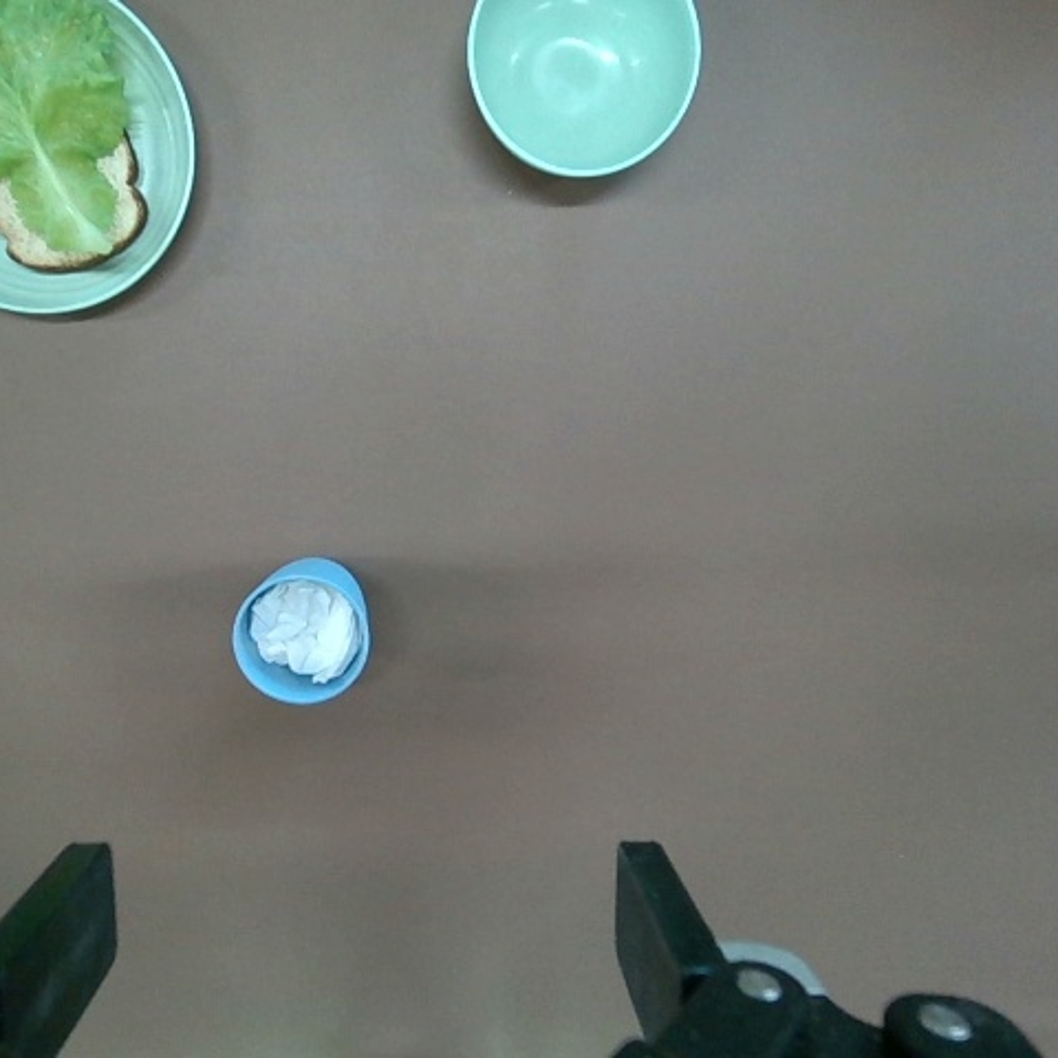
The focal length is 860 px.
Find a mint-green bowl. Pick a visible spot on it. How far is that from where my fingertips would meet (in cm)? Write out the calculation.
Where the fingertips would meet: pixel (367, 861), depth ≈ 16.4 cm
Mint-green bowl: pixel (583, 82), depth ≈ 52.9 cm
Forward = object depth − fingertip depth = 52.9 − 16.4 = 36.5 cm
Right of the fingertips ≈ 11.1 cm
Down from the fingertips ≈ -34.6 cm
Straight-line distance = √(forward² + right² + down²) = √(36.5² + 11.1² + (-34.6)²) = 51.5 cm
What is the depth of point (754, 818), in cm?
64.0
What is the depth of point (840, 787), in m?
0.637
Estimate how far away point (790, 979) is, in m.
0.103
